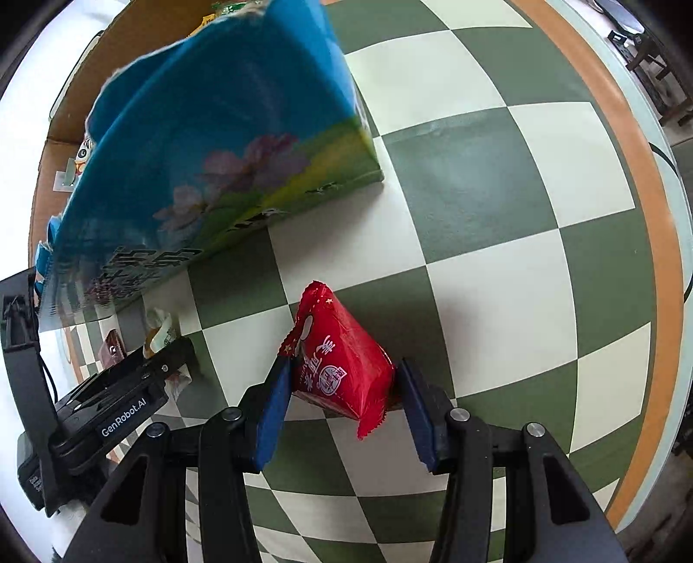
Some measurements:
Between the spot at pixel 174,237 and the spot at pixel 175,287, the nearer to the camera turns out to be the spot at pixel 174,237.
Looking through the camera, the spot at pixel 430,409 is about 7.8 centimetres away.
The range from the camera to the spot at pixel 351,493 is 16.1 centimetres.
